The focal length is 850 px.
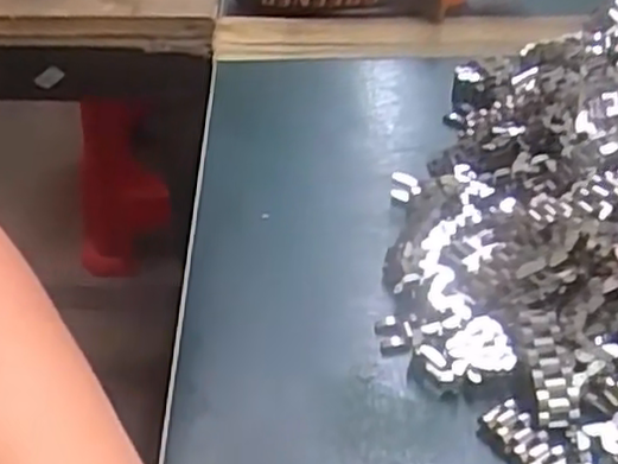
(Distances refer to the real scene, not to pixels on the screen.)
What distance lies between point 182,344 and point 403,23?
23.1cm

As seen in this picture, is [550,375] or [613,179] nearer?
[550,375]

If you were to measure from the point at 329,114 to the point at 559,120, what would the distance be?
104 mm

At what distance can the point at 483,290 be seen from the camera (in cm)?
29.3

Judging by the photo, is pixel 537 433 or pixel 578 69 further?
pixel 578 69

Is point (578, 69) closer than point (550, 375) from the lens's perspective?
No

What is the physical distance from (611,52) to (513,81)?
1.74 inches

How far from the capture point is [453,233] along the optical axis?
1.050 feet

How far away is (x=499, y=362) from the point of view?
0.904ft

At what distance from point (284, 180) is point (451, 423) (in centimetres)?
13.2

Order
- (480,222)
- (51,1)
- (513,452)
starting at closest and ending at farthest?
(513,452)
(480,222)
(51,1)

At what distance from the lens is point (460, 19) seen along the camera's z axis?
1.478 feet

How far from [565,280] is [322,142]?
0.457ft

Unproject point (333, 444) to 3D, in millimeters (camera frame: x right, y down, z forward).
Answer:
(8, 66, 264)

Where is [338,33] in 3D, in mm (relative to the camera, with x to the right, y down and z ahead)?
(15, -102, 443)

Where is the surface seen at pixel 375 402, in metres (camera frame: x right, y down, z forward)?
(0.022, 0.056, 0.276)

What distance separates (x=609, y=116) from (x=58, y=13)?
0.315m

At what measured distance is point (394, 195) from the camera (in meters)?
0.349

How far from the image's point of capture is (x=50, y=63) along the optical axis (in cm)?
49.5

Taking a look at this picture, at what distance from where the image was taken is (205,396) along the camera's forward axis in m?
0.273

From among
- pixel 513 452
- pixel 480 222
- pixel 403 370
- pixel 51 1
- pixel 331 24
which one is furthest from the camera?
pixel 51 1

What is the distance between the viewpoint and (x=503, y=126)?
357mm

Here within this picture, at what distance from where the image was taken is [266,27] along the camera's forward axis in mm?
447
